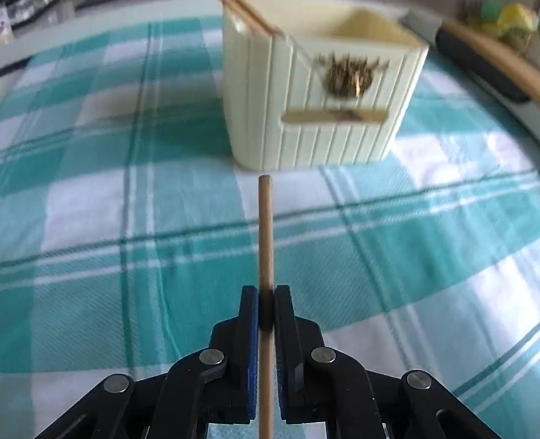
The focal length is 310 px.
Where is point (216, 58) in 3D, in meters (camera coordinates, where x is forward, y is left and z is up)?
(0.407, 0.077, 0.237)

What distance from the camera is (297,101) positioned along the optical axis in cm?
21.6

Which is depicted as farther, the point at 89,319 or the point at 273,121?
the point at 273,121

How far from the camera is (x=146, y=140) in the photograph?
0.938ft

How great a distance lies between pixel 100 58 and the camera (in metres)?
0.41

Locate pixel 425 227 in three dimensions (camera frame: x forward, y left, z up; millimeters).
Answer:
(250, -138, -7)

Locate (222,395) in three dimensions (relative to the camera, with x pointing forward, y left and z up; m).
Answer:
(0.065, 0.011, -0.042)

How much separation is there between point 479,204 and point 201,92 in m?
0.34

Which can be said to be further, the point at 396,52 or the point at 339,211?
the point at 339,211

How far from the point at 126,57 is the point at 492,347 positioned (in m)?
0.59

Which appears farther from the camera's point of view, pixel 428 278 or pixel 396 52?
pixel 428 278

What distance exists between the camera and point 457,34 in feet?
1.56

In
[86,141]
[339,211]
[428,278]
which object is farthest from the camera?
[86,141]

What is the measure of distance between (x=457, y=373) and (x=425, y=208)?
0.15 metres

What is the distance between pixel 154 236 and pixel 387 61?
0.22m

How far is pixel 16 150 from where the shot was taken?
0.888 ft

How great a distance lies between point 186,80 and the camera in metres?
0.36

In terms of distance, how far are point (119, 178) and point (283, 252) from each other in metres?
0.16

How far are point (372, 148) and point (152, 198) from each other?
20.3 cm

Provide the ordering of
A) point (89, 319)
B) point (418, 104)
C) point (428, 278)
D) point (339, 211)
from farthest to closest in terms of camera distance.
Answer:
point (418, 104)
point (339, 211)
point (428, 278)
point (89, 319)

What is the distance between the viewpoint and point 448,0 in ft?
2.10

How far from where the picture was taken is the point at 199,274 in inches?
8.23

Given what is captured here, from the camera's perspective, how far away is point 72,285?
19.0cm
